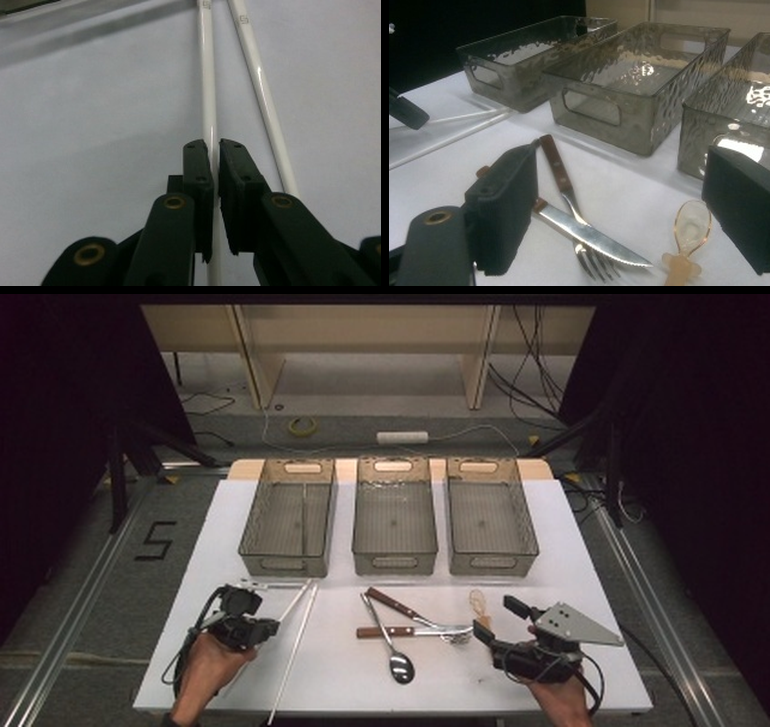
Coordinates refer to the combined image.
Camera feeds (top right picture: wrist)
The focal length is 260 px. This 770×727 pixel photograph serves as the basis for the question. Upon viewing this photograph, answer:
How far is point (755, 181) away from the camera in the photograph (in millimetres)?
71

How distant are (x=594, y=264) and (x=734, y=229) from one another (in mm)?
137

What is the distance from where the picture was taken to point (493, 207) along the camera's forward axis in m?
0.065

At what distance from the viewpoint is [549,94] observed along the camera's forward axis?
1.116 feet

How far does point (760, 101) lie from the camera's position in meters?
0.352

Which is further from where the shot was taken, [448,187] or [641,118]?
[448,187]

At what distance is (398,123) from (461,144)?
0.483 feet

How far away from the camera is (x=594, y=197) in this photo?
0.253 meters

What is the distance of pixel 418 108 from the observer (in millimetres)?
357

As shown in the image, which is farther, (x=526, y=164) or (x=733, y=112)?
(x=733, y=112)

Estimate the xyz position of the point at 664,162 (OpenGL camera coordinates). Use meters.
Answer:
(0.093, -0.022, -0.279)

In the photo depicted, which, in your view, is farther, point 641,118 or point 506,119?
point 506,119

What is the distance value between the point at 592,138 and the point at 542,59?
150mm

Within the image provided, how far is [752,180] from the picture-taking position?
7.2 cm

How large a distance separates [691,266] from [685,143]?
0.109 meters

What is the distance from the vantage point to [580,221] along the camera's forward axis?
0.228 m

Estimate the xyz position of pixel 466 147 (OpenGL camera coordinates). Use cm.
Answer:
(-14.6, -0.5, -34.8)
